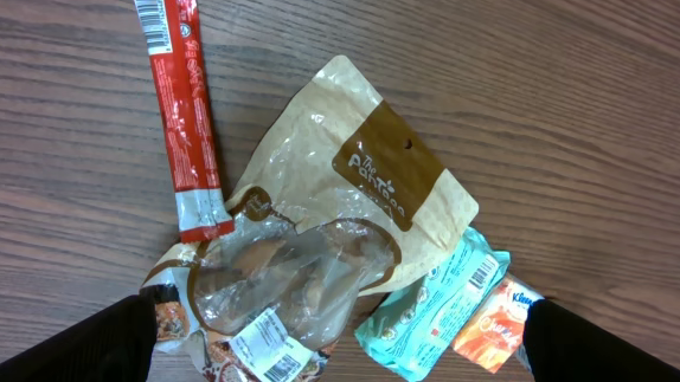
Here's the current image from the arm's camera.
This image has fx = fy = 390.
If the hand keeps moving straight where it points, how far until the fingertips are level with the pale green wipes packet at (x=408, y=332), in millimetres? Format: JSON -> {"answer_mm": 139}
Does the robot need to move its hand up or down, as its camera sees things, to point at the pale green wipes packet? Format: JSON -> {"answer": "down"}
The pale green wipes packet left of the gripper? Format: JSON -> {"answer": false}
